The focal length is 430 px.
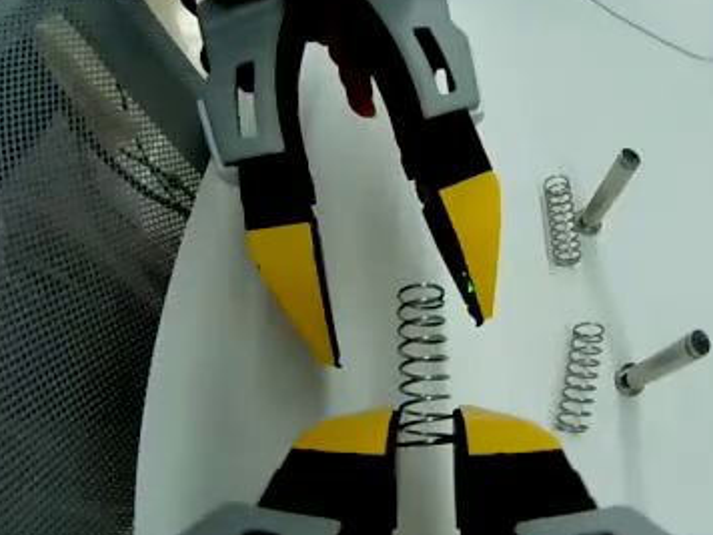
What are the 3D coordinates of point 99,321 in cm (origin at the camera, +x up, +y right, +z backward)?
(-3.3, -14.0, -19.7)

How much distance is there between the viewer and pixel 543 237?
208 millimetres

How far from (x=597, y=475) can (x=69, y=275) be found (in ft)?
0.875

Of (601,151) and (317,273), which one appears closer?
(317,273)

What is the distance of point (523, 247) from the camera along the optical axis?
20.7 cm

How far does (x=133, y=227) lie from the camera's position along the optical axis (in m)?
0.243

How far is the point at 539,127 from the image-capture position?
248mm

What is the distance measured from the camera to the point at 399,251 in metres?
0.209

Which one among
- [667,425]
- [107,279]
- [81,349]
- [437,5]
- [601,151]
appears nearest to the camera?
[437,5]

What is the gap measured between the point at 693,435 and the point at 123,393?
297 mm

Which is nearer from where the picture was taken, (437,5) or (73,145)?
(437,5)

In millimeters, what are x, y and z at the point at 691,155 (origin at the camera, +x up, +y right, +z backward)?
(78, 248, -234)

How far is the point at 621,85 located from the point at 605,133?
7.5 centimetres

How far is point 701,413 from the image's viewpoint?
0.154 m

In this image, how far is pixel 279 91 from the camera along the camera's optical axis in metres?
0.126

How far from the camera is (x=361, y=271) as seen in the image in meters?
0.205

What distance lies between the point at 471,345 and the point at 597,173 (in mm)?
142
